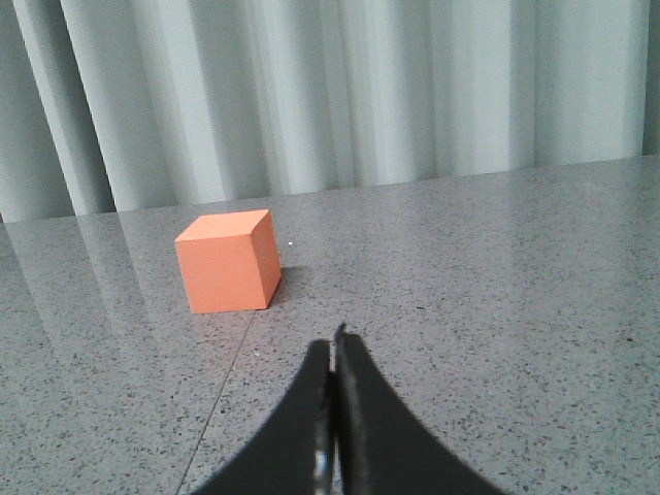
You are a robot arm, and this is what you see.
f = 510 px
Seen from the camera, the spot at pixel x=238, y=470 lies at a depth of 3 inches.
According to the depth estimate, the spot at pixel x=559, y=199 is 21 inches from the camera.
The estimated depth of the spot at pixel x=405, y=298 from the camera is 15 inches.
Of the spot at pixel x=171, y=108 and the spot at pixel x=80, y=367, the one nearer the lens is the spot at pixel x=80, y=367.
